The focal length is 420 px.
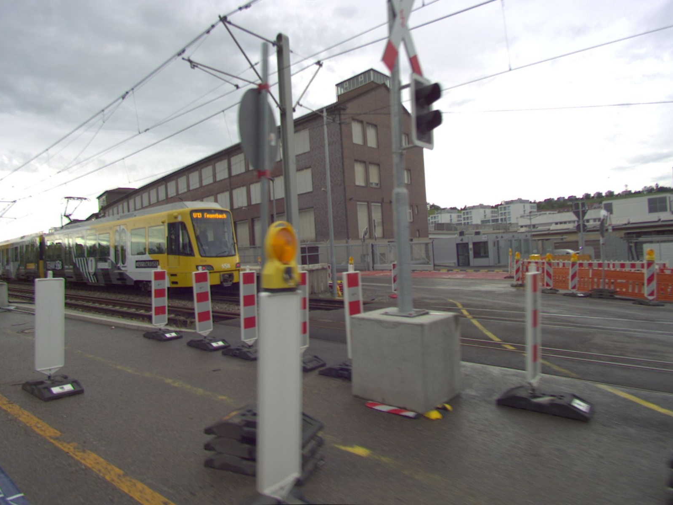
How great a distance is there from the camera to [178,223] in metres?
16.0

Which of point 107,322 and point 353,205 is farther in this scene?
point 353,205

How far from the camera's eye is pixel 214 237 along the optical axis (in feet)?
59.0

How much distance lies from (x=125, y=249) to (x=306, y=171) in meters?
30.1

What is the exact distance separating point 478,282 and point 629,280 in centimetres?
838

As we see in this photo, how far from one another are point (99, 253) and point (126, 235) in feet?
12.0

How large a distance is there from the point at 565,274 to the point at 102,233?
21544 millimetres

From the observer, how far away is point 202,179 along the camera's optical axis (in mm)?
62193

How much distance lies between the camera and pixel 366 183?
4604cm

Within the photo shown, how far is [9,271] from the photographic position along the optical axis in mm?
36174

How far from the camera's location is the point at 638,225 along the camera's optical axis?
81.3 metres

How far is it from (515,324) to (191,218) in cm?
1201

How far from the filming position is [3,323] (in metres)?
10.1

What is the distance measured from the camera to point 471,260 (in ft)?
128

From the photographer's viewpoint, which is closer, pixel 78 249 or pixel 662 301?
pixel 662 301

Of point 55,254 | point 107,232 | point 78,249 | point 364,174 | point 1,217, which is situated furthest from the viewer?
point 364,174

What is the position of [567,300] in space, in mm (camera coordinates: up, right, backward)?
(-1914, 9468, -17792)

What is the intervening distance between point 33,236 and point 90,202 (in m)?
7.06

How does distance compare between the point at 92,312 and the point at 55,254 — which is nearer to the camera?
the point at 92,312

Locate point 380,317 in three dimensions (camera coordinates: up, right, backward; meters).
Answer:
(-1.45, 1.02, -9.76)

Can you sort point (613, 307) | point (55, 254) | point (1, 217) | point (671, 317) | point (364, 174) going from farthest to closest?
point (364, 174) → point (1, 217) → point (55, 254) → point (613, 307) → point (671, 317)

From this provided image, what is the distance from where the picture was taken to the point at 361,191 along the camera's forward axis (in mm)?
45207

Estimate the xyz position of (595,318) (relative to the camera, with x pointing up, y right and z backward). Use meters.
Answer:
(-1.36, 5.44, -9.16)
